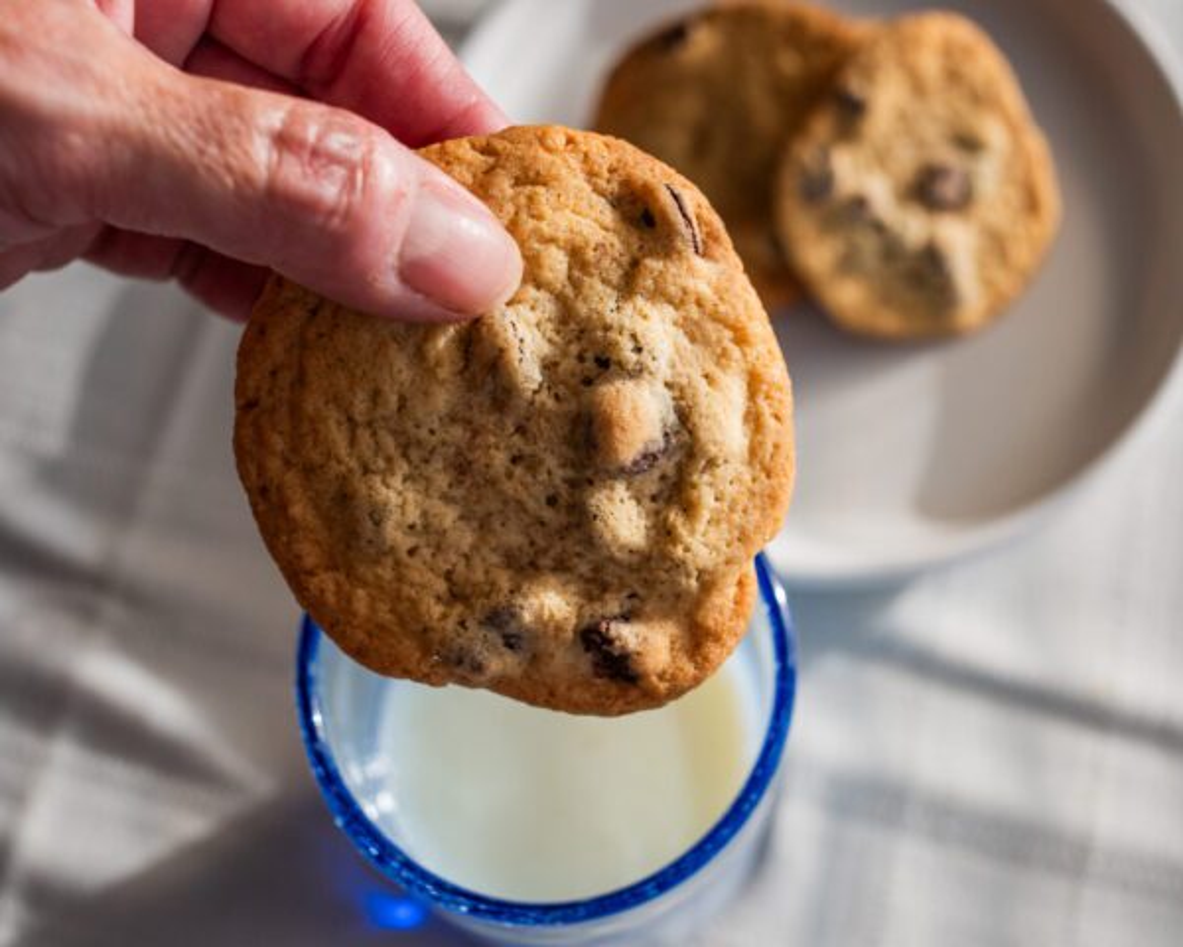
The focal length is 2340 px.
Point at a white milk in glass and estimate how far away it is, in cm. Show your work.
Position in the image: (560, 784)
Endpoints: (391, 796), (750, 768)
Size in the image = √((750 − 391)² + (796 − 768)²) = 360 px
Real size ≈ 6.8 cm
Distance from the camera = focal length × real size / size in the image = 2340 × 6.8 / 360 = 44.2 cm
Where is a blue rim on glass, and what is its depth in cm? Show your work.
Position in the image: (576, 908)
Endpoints: (340, 825), (777, 762)
Size in the image = √((777 − 340)² + (825 − 762)²) = 442 px
Real size ≈ 7.5 cm
Distance from the camera = focal length × real size / size in the image = 2340 × 7.5 / 442 = 39.7 cm
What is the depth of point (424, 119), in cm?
44.0
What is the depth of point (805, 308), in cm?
51.4
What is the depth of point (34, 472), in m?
0.509
